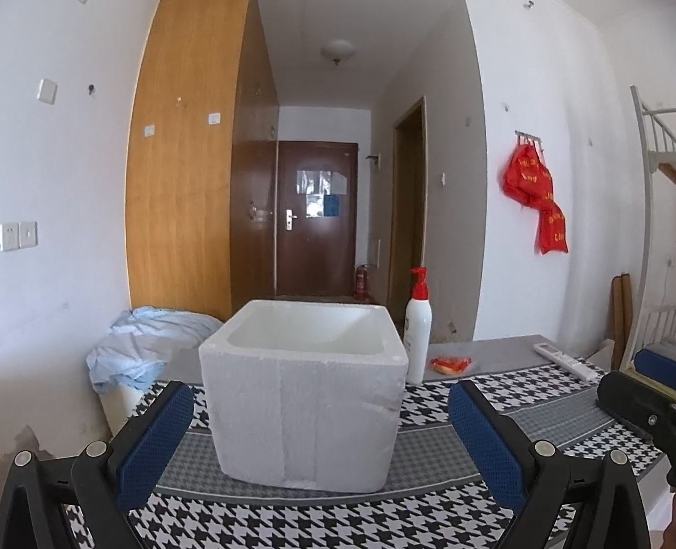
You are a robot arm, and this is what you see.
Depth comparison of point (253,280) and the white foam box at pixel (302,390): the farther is point (253,280).
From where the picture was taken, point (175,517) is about 0.6 ft away.
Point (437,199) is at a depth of 6.6 ft.
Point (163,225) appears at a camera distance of 4.5 ft.
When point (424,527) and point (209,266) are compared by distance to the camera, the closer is point (424,527).
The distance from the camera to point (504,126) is 4.5 ft.
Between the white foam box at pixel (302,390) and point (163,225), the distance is 4.7 ft.
